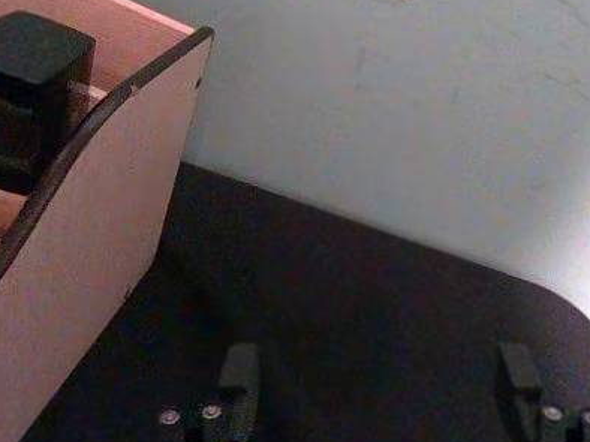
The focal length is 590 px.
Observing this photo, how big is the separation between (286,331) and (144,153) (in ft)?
0.437

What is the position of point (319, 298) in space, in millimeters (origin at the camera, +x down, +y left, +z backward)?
(44, -15, -340)

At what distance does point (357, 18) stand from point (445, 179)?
12.4cm

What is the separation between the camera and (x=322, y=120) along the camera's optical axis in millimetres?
374

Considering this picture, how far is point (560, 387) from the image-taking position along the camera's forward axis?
35.0cm

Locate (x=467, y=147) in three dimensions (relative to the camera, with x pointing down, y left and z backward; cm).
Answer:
(-4.7, -11.1, -36.9)

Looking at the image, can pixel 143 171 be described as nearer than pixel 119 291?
Yes

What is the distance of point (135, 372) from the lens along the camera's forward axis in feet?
0.887

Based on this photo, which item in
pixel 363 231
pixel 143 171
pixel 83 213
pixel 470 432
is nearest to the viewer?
pixel 83 213

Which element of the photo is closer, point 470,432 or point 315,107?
point 470,432

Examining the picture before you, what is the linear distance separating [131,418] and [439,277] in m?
0.216

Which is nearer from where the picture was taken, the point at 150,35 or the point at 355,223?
the point at 150,35

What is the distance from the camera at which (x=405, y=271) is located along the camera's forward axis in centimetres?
38.2

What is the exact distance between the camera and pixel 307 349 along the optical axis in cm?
31.0

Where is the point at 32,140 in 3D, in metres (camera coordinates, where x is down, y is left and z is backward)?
(-0.023, 0.075, -0.174)

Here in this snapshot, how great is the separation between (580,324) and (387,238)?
0.147m

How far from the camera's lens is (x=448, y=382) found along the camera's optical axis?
12.85 inches

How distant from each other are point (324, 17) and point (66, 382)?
227 mm

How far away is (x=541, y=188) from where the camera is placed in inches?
14.97

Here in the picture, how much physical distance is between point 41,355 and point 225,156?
21.2 cm

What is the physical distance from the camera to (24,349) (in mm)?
198

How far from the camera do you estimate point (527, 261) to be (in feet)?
1.374

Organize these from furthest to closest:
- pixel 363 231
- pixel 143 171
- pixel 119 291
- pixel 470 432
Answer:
pixel 363 231 > pixel 470 432 > pixel 119 291 > pixel 143 171
